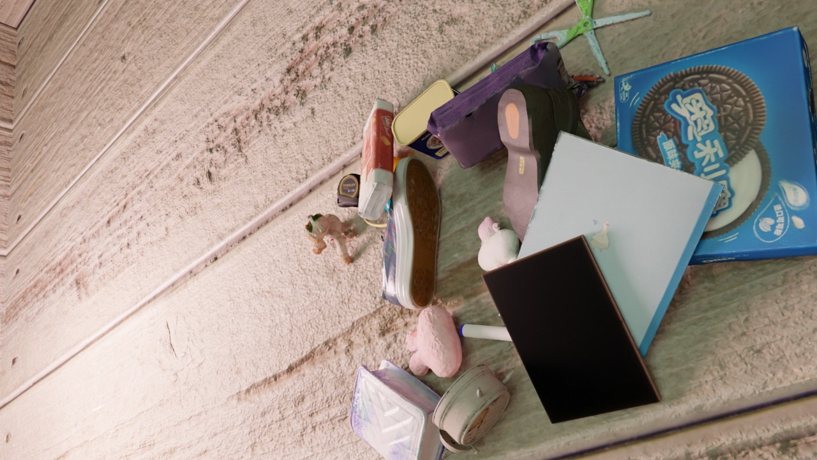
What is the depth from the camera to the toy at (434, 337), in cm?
86.4
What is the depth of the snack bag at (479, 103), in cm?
79.8
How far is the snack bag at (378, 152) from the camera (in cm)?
94.1
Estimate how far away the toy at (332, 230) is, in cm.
101.4
